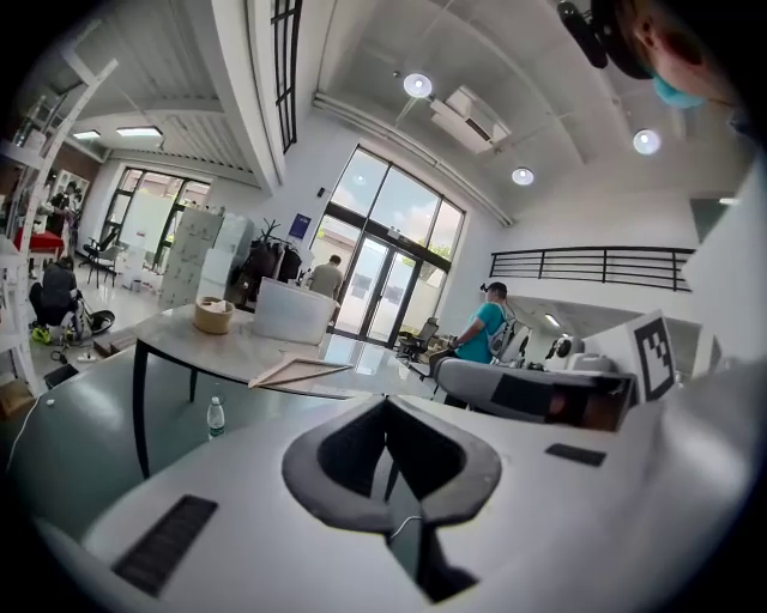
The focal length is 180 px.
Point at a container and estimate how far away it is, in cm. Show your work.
Location: (290, 315)
Opposite edges: (256, 304), (326, 324)
Span in the image = sqrt((326 - 256)^2 + (324 - 304)^2) = 73 px
Real span: about 32.3 cm
Depth = focal length * real span / span in the image = 180 * 32.3 / 73 = 79.6 cm
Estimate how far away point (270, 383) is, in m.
0.429
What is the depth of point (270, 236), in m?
2.821
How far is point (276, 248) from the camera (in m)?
2.867
